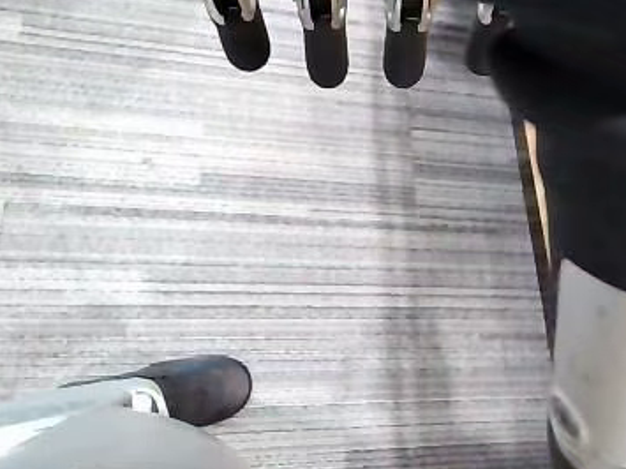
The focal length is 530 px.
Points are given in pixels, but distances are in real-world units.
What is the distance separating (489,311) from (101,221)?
457 mm

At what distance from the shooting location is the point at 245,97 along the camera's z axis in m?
0.677

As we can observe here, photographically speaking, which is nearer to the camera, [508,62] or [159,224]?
[508,62]

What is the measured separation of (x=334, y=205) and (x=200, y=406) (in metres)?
0.268

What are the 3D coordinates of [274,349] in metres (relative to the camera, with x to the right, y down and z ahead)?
(-0.040, 0.124, 0.593)

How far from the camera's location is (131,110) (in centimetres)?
65.1

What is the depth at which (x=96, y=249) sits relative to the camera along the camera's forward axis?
23.65 inches

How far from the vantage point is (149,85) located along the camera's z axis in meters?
0.664

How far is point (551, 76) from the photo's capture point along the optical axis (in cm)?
6.1

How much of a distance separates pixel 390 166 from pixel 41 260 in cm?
40.4

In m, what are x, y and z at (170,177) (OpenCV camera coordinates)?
(-0.162, -0.067, 0.634)

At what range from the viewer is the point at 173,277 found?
60.2 centimetres

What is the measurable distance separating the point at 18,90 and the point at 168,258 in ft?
0.854

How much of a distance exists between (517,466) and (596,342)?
1.927 feet

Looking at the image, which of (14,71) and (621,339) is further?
(14,71)

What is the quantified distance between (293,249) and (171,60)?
0.931 feet

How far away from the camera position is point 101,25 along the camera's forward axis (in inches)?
26.72

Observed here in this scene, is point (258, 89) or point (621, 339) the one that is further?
point (258, 89)

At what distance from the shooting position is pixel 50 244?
59.9cm

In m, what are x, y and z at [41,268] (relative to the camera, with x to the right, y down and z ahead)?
(-0.277, 0.034, 0.590)

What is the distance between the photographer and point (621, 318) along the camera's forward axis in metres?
0.077
